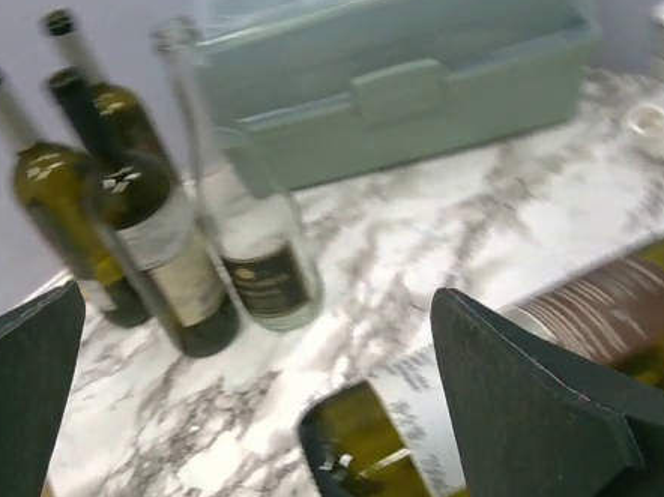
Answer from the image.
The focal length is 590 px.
Which is further into the scene, the spot at (75, 213) or the bottle at (428, 463)?
a: the bottle at (428, 463) b: the spot at (75, 213)
Answer:
b
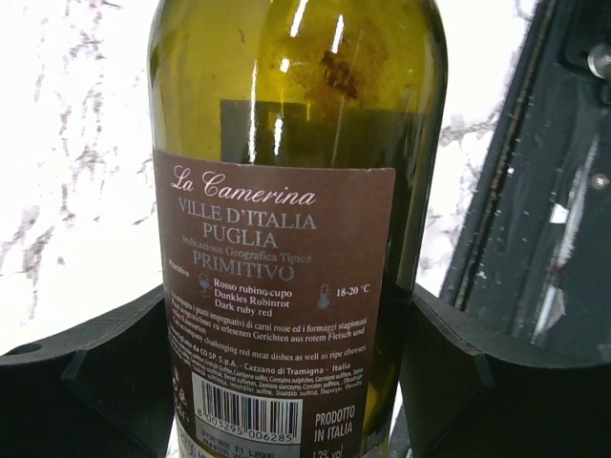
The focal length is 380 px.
Which is further into the scene, the spot at (548, 212) or the wine bottle at (286, 143)?
a: the spot at (548, 212) b: the wine bottle at (286, 143)
Answer:
a
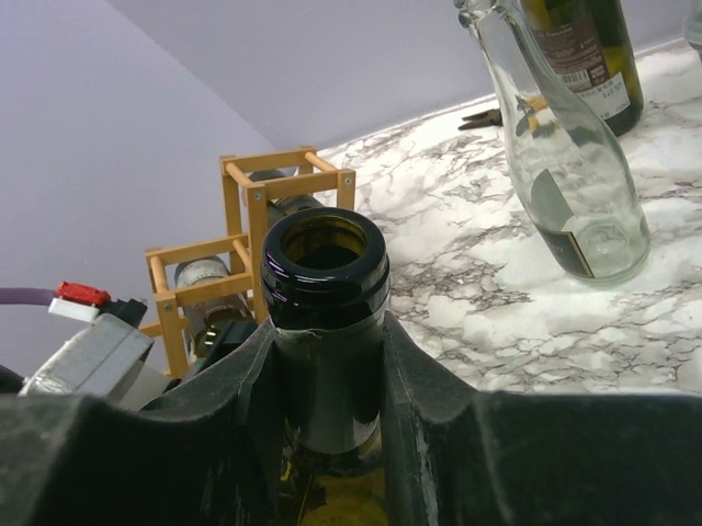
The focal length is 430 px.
Which is further into the scene, the spot at (546, 136) or the wine rack at (247, 202)?
a: the spot at (546, 136) b: the wine rack at (247, 202)
Answer:
b
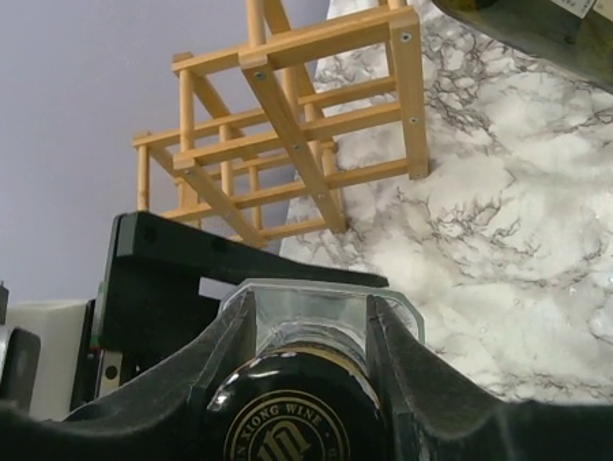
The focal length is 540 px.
Which is further into the scene, the spot at (91, 78) or the spot at (323, 298)?
a: the spot at (91, 78) b: the spot at (323, 298)
Answer:
a
